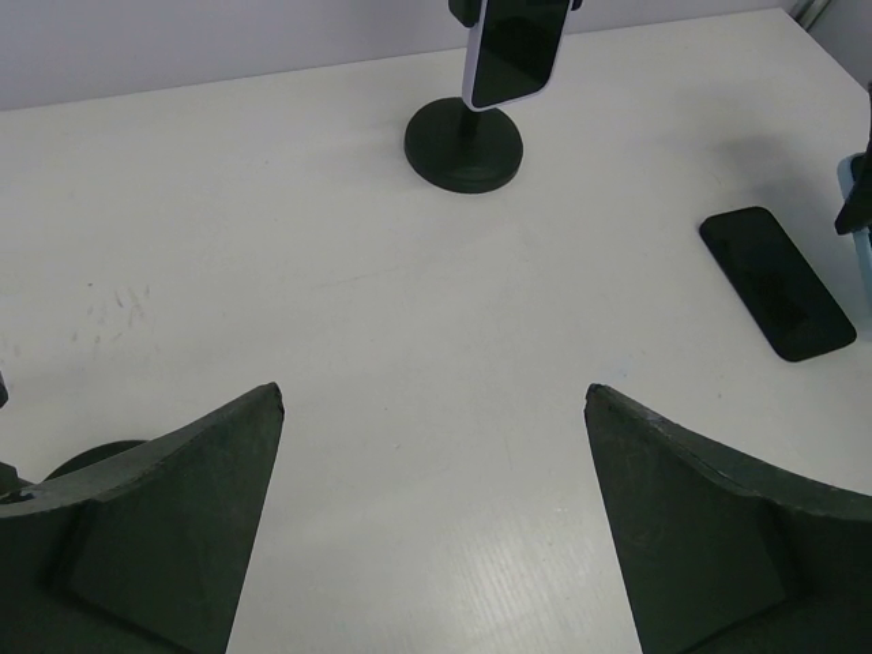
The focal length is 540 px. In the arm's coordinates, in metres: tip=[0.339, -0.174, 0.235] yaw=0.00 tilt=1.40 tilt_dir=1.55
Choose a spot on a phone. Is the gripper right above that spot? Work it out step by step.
Phone: pixel (804, 323)
Going straight down, the gripper lands at: (396, 531)
Error right in the image ≈ 0.339 m
Error up in the image ≈ 0.171 m
Image right, in the arm's axes = (cos(yaw), sin(yaw)) = (cos(0.00), sin(0.00)) = (1.000, 0.000)
Image up, in the arm's axes = (-sin(yaw), cos(yaw)) = (0.000, 1.000)
Move = error right × image right + error up × image up = 0.339 × (1.000, 0.000) + 0.171 × (0.000, 1.000) = (0.339, 0.171) m
Target = tip + move = (0.339, -0.174) + (0.339, 0.171) = (0.678, -0.003) m
Length of the move = √(0.339² + 0.171²) = 0.380 m
Lined up (within 0.02 m)? 0.380 ≥ 0.02, so no
